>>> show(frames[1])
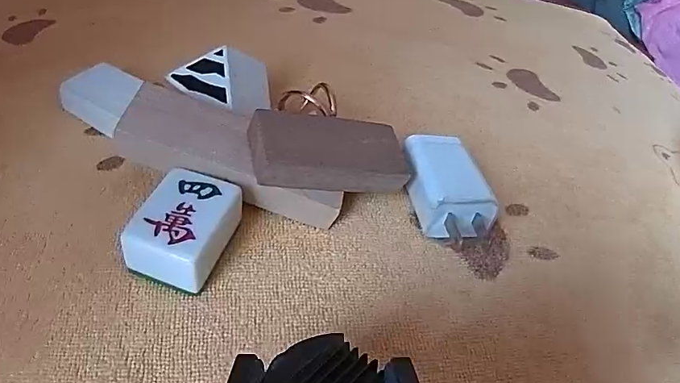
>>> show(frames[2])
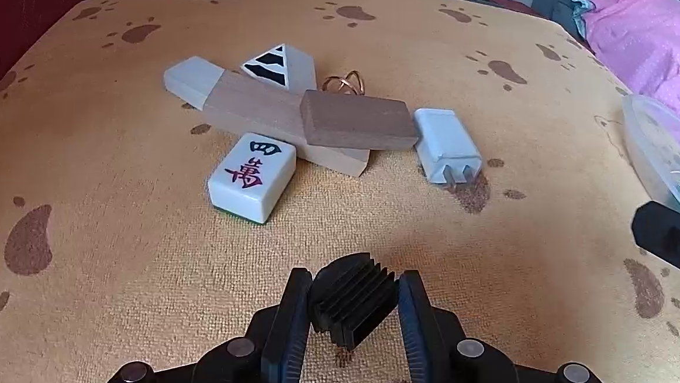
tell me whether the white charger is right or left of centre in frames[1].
right
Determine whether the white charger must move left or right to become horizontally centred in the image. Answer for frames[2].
left
